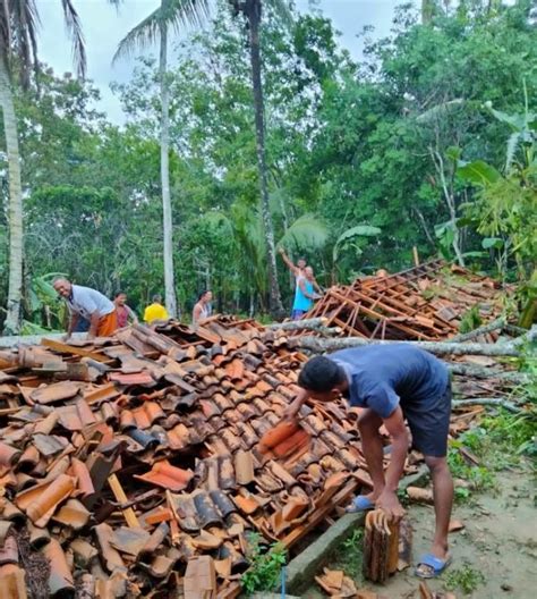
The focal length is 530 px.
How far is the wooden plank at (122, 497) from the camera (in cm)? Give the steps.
Endpoints: (110, 475), (137, 528)
Real size ≈ 35.2 cm
Apparent size = sqrt((137 - 110)^2 + (528 - 475)^2) = 59 px
Depth = focal length * real size / apparent size = 530 * 35.2 / 59 = 316.2 cm
